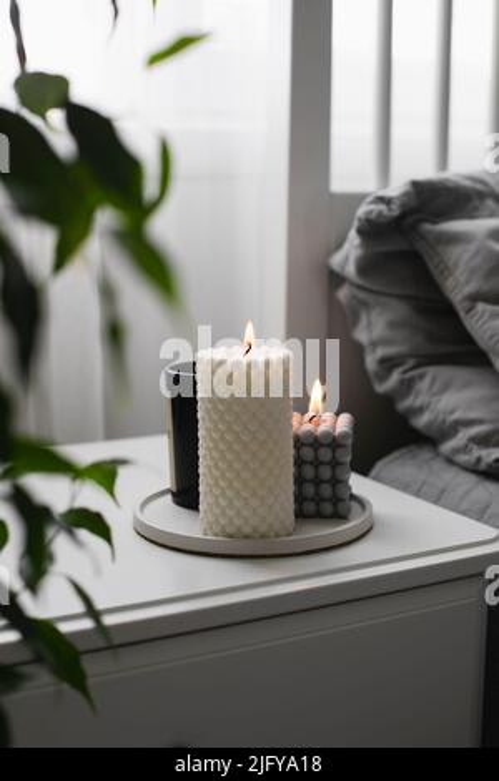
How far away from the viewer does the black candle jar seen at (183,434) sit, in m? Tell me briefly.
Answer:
Depth: 0.99 m.
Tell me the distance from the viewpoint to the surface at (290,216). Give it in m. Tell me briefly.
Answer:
Around 1.28 m.
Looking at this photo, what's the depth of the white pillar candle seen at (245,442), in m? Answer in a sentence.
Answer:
It's roughly 0.92 m from the lens.
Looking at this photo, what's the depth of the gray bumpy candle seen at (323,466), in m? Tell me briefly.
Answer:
0.98 m.
